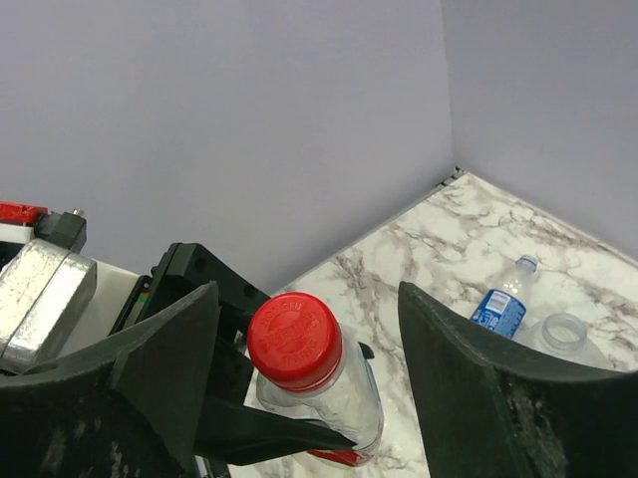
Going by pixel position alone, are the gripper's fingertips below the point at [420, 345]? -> no
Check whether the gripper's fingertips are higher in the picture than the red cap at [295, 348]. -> yes
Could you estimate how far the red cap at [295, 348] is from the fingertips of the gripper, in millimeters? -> 23
